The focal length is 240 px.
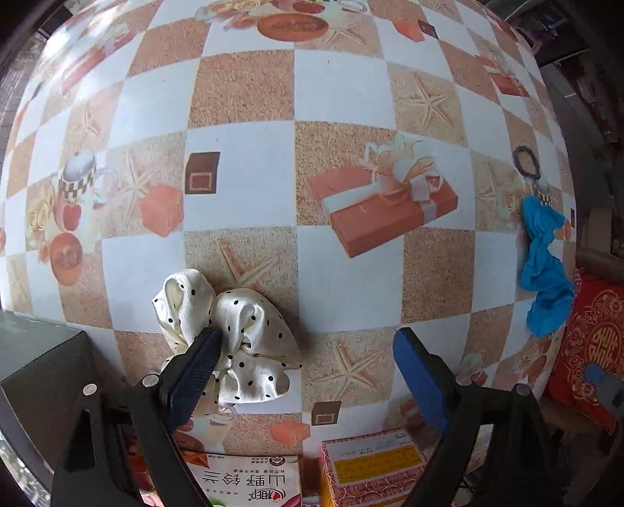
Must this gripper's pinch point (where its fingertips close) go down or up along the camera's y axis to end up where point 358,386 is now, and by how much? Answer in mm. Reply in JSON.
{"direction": "down", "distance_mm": 51}

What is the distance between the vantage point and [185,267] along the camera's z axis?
0.129 metres

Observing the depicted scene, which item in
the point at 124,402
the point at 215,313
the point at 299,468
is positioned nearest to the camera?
the point at 124,402

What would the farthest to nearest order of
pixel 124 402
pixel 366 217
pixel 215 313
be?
pixel 366 217
pixel 215 313
pixel 124 402

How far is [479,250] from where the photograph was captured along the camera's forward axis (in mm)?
148

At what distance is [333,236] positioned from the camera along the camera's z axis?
0.446 ft

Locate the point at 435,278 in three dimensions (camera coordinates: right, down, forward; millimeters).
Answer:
(88, 9, 146)

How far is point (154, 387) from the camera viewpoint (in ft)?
0.207

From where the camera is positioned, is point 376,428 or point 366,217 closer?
point 366,217

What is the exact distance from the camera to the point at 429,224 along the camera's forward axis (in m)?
0.141

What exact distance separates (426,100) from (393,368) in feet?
0.650

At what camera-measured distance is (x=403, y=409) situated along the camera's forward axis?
0.528 ft

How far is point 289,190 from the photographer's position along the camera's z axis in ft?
0.426

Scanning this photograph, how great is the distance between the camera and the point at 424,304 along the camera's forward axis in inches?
5.83

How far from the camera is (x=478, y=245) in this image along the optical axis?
14.8cm

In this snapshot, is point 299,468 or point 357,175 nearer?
point 357,175

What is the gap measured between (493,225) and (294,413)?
21.1cm

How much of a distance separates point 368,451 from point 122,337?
20.5 cm

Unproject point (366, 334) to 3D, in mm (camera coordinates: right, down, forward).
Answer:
(39, 44, 146)

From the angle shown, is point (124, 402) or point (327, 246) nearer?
point (124, 402)

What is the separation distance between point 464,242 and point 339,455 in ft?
0.609

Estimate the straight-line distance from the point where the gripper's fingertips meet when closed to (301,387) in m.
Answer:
0.050

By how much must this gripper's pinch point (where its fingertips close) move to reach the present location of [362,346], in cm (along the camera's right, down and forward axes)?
(3.7, 1.7, 1.6)

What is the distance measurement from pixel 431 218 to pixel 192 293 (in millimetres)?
150

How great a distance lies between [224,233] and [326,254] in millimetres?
59

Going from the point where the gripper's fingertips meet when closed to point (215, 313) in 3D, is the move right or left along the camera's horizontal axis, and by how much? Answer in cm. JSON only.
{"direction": "left", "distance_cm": 4.6}

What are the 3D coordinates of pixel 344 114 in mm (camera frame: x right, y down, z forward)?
(24, -94, 126)
